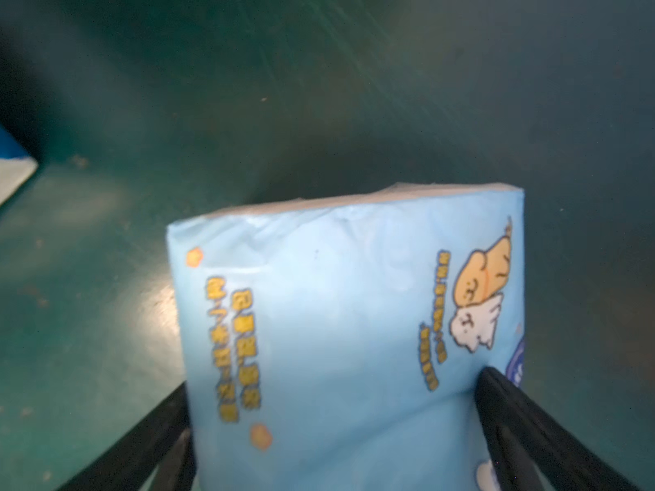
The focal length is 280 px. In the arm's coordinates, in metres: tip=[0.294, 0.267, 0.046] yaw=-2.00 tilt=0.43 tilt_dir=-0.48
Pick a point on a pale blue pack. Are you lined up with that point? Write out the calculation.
Pale blue pack: at (350, 304)
Going straight down, the gripper lands at: (338, 392)
Error right in the image ≈ 0.002 m
Error up in the image ≈ 0.036 m
Image right, in the arm's axes = (cos(yaw), sin(yaw)) = (cos(-2.00), sin(-2.00)) = (-0.416, -0.909)
Image up, in the arm's axes = (-sin(yaw), cos(yaw)) = (0.909, -0.416)
Move = error right × image right + error up × image up = 0.002 × (-0.416, -0.909) + 0.036 × (0.909, -0.416) = (0.032, -0.017) m
Target = tip + move = (0.294, 0.267) + (0.032, -0.017) = (0.326, 0.250) m
Length of the move = √(0.032² + (-0.017)²) = 0.036 m
Lined up (within 0.02 m)? 0.036 ≥ 0.02, so no
